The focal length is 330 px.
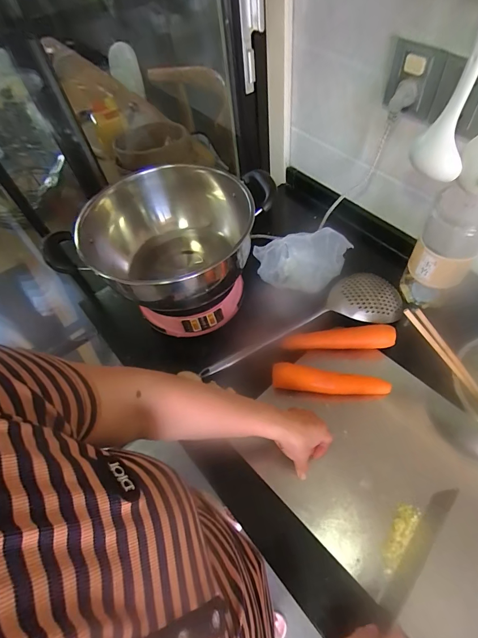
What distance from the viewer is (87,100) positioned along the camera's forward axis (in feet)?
3.462

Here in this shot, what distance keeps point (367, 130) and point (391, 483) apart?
1.970ft

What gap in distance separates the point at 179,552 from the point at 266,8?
2.836 feet

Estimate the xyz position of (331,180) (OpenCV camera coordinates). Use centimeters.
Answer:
(21.9, -31.2, 77.2)

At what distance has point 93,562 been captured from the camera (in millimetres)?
181

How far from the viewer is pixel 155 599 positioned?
0.659 feet

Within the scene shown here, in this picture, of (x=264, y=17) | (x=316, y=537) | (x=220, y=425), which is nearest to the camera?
(x=220, y=425)

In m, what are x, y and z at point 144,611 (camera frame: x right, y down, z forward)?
(-0.056, 0.176, 0.192)

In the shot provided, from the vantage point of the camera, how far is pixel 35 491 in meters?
0.179

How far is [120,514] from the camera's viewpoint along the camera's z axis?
209 millimetres

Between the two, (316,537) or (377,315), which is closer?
(316,537)

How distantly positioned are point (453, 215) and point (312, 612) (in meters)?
0.593

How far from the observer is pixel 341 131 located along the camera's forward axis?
701mm

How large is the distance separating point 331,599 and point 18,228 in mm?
1042

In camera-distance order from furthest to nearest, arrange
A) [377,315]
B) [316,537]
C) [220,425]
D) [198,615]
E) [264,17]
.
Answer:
1. [264,17]
2. [377,315]
3. [316,537]
4. [220,425]
5. [198,615]

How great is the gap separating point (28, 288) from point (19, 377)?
110.6 centimetres

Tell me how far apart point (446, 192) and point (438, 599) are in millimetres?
556

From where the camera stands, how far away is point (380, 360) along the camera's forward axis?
1.839ft

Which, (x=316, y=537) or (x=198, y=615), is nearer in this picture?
(x=198, y=615)

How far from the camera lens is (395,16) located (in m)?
0.505

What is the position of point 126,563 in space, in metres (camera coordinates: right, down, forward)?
(-0.067, 0.149, 0.197)

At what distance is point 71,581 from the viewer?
0.551ft
